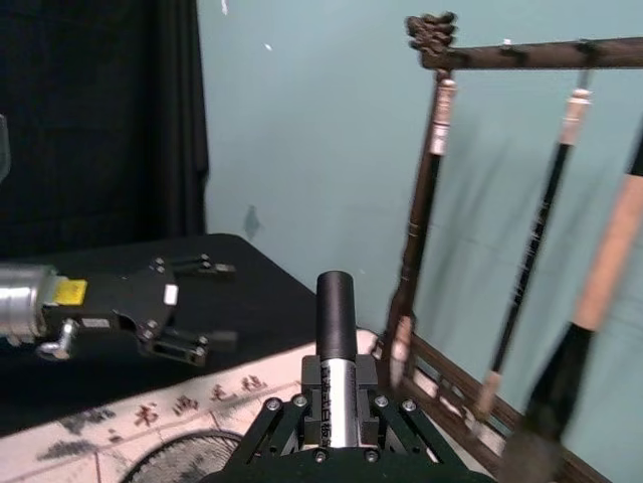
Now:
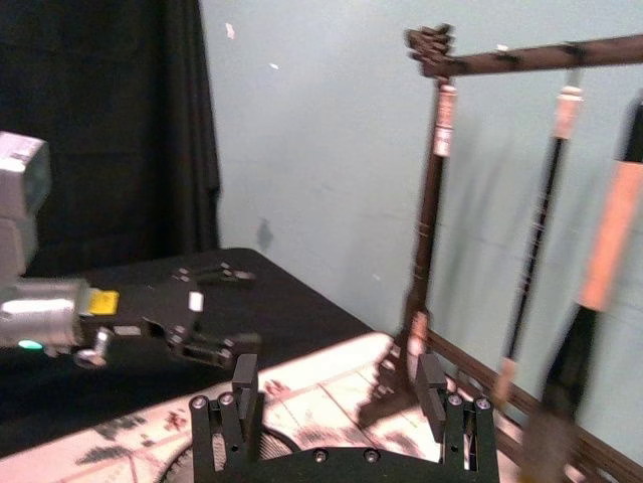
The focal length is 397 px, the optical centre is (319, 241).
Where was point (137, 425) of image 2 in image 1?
[105, 419]
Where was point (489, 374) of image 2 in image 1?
[473, 384]
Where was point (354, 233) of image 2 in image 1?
[342, 227]
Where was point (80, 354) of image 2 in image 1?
[43, 346]
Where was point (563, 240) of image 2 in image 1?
[556, 249]
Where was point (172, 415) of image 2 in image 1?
[143, 409]
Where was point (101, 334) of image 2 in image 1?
[67, 326]
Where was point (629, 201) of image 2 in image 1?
[635, 218]
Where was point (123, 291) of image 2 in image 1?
[92, 280]
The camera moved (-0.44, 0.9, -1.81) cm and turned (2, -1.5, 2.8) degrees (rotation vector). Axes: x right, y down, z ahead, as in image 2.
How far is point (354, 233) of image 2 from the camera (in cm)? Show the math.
Match in image 1: (342, 227)
Lens distortion: small
Without the rotation = (342, 227) rotated by (-2, 1.5, -2.8) degrees = (352, 239)
Shift in y = 239 - 233 = 6 px, too small to triangulate
Estimated depth ~ 60.0 cm
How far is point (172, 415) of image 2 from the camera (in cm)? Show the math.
Match in image 1: (143, 409)
Lens distortion: small
Without the rotation = (143, 409) rotated by (-2, 1.5, -2.8) degrees = (161, 432)
Shift in y = 432 - 415 = 17 px
Pixels from centre = 432 - 241 = 191 px
Depth = (focal length * move down - pixels from centre * move ahead) / shift = (397 * 0.9 - 191 * (-1.81)) / 17 = (357.3 - (-345.71)) / 17 = 703.01 / 17 = 41.4 cm
